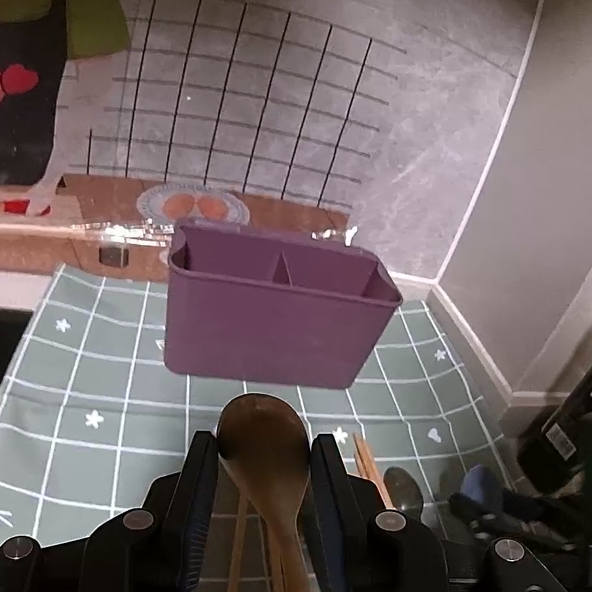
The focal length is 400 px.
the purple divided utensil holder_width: 18cm
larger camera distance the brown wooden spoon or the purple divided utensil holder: the purple divided utensil holder
